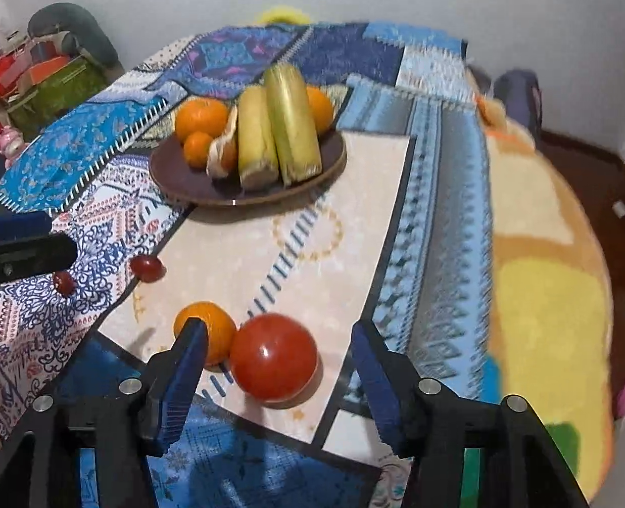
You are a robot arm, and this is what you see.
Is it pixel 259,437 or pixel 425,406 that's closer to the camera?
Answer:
Pixel 425,406
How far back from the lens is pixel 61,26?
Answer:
Approximately 82.7 cm
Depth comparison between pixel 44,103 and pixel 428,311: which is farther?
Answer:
Pixel 44,103
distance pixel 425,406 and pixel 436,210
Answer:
Approximately 20.4 cm
